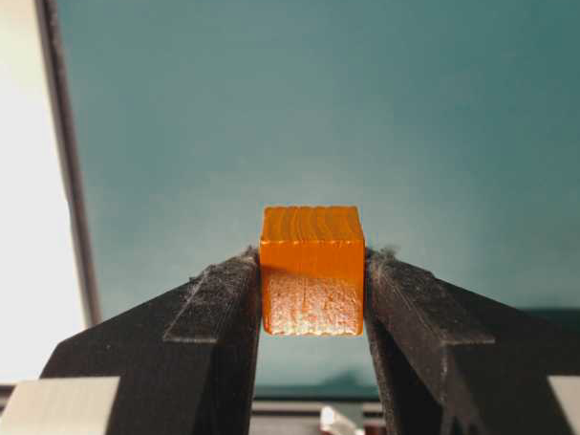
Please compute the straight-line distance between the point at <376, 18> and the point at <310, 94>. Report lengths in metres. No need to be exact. That's roughly 0.06 m.
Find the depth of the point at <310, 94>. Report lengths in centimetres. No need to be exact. I'd say 37 cm.
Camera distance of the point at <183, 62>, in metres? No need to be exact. The depth is 0.37 m.
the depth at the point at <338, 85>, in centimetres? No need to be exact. 37 cm.
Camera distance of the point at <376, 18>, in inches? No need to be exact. 14 in from the camera.
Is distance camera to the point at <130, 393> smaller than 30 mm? No
